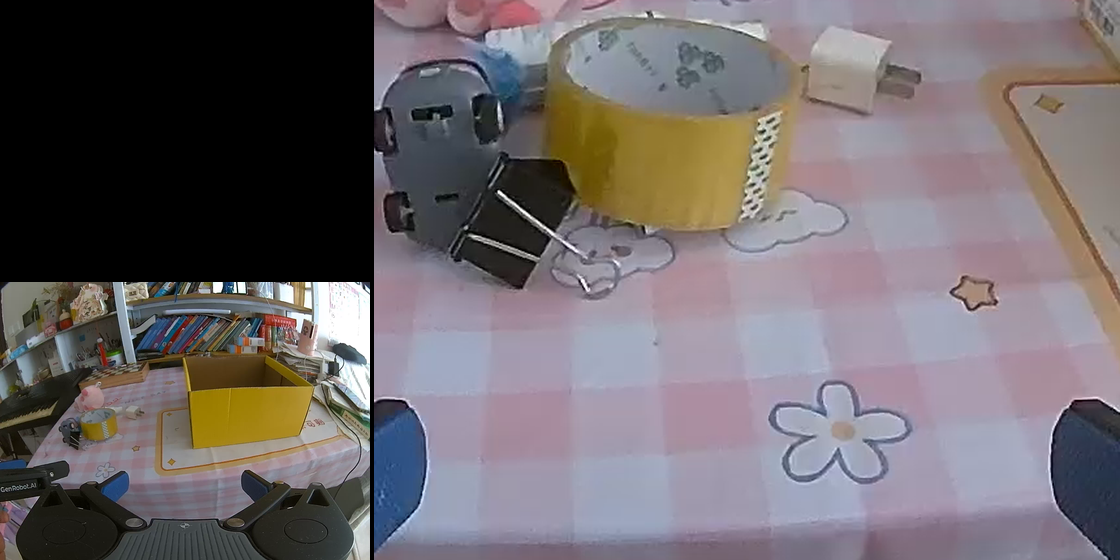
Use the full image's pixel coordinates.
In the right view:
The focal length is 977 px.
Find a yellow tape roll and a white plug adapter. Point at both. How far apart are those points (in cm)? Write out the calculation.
Yellow tape roll: at (668, 120), depth ≈ 30.8 cm
White plug adapter: at (855, 68), depth ≈ 39.3 cm
Offset in the image plane ≈ 7.5 cm
Depth offset = 39.3 − 30.8 = 8.5 cm
Total distance = √(offset in the image plane² + depth offset²) = √(7.5² + 8.5²) = 11.3 cm
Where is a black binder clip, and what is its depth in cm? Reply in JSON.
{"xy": [514, 224], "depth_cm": 30.6}
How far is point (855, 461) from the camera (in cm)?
26.8
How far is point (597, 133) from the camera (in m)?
0.315
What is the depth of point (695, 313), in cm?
31.3
